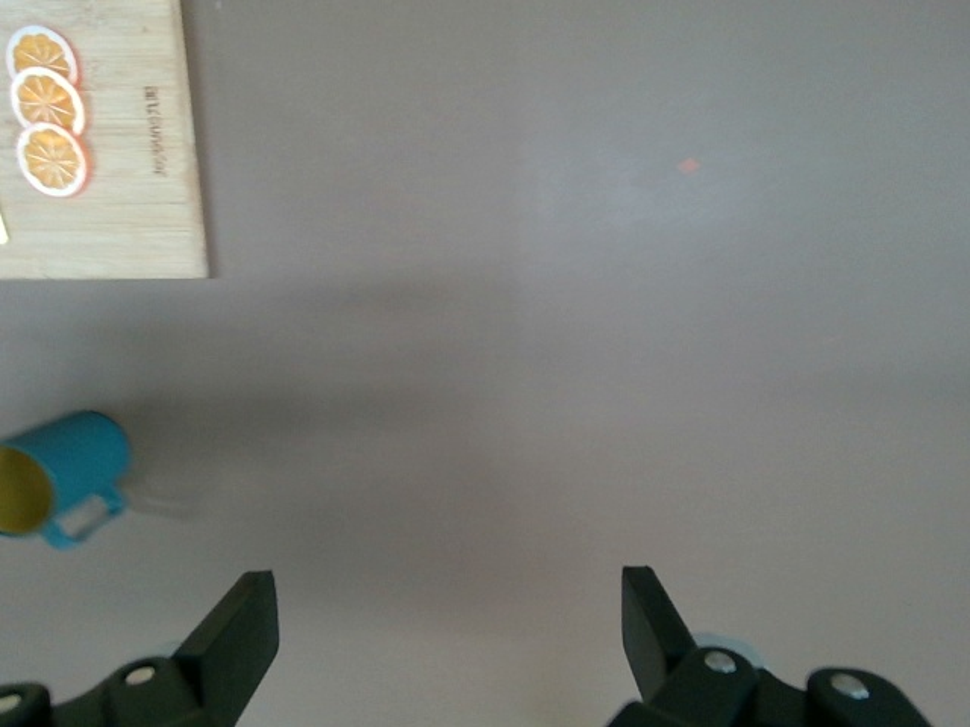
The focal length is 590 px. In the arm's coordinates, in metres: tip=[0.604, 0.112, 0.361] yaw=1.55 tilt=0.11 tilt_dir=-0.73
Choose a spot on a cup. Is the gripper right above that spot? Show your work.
Cup: pixel (62, 468)
Where the gripper would land: (500, 354)
Error right in the image: about -0.344 m
Error up in the image: about -0.076 m
Image right, in the arm's axes = (cos(yaw), sin(yaw)) = (cos(1.55), sin(1.55)) = (0.021, 1.000)
Image up, in the arm's axes = (-sin(yaw), cos(yaw)) = (-1.000, 0.021)
Move = error right * image right + error up * image up = -0.344 * (0.021, 1.000) + (-0.076) * (-1.000, 0.021) = (0.069, -0.346) m
Target = tip + move = (0.604, 0.112) + (0.069, -0.346) = (0.673, -0.234) m
Distance to move = sqrt(0.069^2 + (-0.346)^2) = 0.353 m
Lined up (within 0.02 m)? 0.353 >= 0.02, so no
